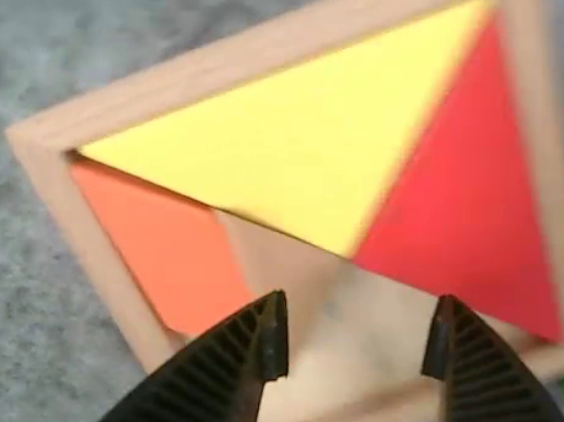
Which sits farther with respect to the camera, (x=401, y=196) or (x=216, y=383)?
(x=401, y=196)

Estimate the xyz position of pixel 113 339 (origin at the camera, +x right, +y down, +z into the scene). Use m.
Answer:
(-0.048, 0.037, 0.163)

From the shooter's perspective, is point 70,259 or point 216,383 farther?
point 70,259

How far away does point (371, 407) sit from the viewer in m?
0.169

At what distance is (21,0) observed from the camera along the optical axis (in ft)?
0.426

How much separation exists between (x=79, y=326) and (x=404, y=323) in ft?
0.305

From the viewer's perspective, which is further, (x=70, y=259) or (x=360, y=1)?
(x=70, y=259)

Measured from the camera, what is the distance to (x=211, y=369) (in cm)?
10.1

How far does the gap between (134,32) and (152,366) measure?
0.288 ft

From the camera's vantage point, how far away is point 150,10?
0.433 ft

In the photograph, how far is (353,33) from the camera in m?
0.125

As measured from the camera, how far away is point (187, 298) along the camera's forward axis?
5.85 inches

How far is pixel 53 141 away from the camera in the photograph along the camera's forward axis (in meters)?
0.129

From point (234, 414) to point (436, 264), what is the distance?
7.6 centimetres

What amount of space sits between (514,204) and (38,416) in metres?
0.149

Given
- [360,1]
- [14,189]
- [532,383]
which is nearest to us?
[532,383]

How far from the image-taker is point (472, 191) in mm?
141

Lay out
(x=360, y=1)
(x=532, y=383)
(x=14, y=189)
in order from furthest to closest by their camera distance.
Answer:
(x=14, y=189), (x=360, y=1), (x=532, y=383)

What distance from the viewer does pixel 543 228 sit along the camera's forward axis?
0.146 meters

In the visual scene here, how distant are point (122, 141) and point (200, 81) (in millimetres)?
23

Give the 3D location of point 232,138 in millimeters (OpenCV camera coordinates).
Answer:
(-12, -17, 132)

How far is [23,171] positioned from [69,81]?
26 millimetres

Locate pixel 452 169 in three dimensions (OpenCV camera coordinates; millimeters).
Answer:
(43, -10, 139)
